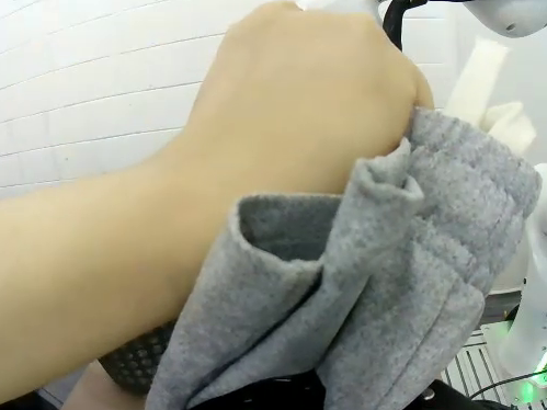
### Give me the range from the camera to point (544, 401). Give it in metres. A rough figure will do.
0.6

### Estimate how far point (32, 27) lies from point (539, 249) in the physical scene. Give it in metres. A rough figure will do.
2.3

### What's the range from the camera to point (32, 20)? Give it in metres. A rough figure will do.
1.7

### What's the spatial distance between point (544, 401) and point (104, 25)? Give it in metres. A rough figure will do.
2.1

